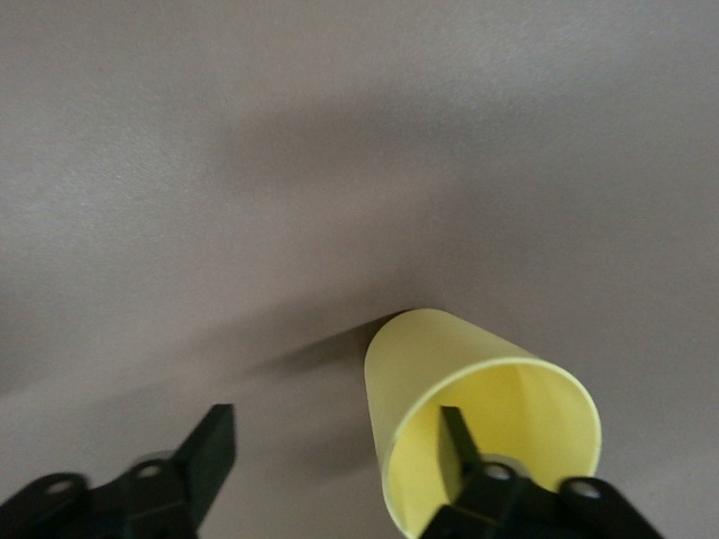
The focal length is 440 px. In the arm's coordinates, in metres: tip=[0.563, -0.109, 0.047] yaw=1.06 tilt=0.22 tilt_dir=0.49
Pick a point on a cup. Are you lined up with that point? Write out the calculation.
Cup: pixel (449, 372)
Where the gripper would land: (323, 382)
Offset right in the image ≈ 0.033 m
Offset up in the image ≈ 0.037 m
Image right, in the arm's axes = (cos(yaw), sin(yaw)) = (cos(1.06), sin(1.06)) = (0.489, 0.872)
Image up, in the arm's axes = (-sin(yaw), cos(yaw)) = (-0.872, 0.489)
Move = offset right × image right + offset up × image up = 0.033 × (0.489, 0.872) + 0.037 × (-0.872, 0.489) = (-0.016, 0.047) m
Target = tip + move = (0.563, -0.109) + (-0.016, 0.047) = (0.547, -0.062) m
Distance to move = √((-0.016)² + 0.047²) = 0.050 m
Lined up (within 0.02 m)? 0.050 ≥ 0.02, so no
